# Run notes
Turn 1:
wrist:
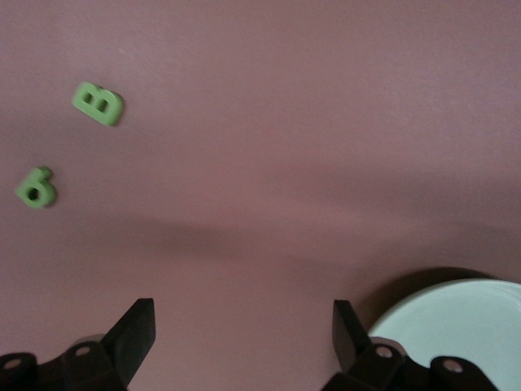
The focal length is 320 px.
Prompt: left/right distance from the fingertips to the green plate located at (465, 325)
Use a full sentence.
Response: The left/right gap between the gripper fingers and the green plate located at (465, 325) measures 7.6 inches right.

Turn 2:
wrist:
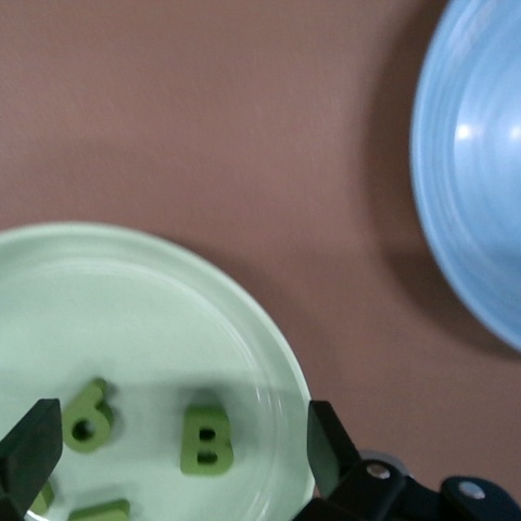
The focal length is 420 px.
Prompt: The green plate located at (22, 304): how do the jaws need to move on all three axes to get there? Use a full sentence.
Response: Relative to the gripper's fingertips, the green plate located at (22, 304) is positioned 2.9 inches left, 1.7 inches up and 1.1 inches forward.

